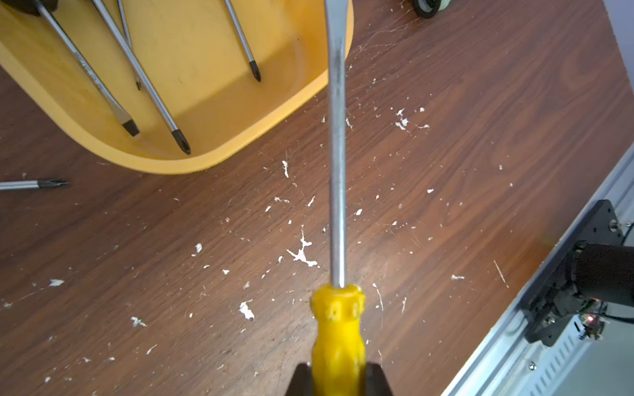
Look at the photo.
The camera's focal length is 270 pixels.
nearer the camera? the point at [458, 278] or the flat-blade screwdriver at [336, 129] The flat-blade screwdriver at [336, 129]
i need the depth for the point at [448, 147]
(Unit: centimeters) About 27.1 centimeters
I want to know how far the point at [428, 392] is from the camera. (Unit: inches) About 9.8 inches
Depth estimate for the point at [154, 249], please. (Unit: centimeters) About 18.9 centimeters
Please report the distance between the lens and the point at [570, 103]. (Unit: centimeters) About 33.9 centimeters
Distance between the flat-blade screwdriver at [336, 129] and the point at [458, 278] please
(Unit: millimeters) About 254 millimeters
